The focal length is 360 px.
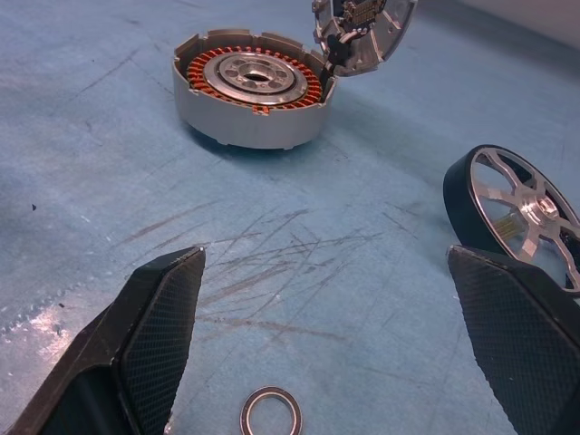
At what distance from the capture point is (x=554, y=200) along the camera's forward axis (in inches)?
8.14

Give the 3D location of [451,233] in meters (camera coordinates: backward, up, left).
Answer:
(-0.198, -0.008, -0.091)

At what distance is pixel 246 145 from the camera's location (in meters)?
0.19

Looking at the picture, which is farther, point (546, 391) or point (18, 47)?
point (18, 47)

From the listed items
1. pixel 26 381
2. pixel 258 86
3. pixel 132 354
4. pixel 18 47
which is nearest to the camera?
pixel 132 354

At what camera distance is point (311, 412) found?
126 mm

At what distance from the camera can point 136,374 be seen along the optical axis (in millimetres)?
61

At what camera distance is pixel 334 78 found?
21.6 centimetres

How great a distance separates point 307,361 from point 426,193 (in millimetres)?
130

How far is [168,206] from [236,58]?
0.10 m

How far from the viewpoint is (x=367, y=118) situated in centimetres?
25.9

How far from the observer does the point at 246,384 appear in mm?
128

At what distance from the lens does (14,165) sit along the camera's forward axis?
17.1 cm

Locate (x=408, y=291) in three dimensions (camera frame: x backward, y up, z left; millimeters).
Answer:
(-167, -34, -57)

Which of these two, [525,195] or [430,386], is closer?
[430,386]

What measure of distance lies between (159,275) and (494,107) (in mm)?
329

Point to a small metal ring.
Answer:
(271, 411)

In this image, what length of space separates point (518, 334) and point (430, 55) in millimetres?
351
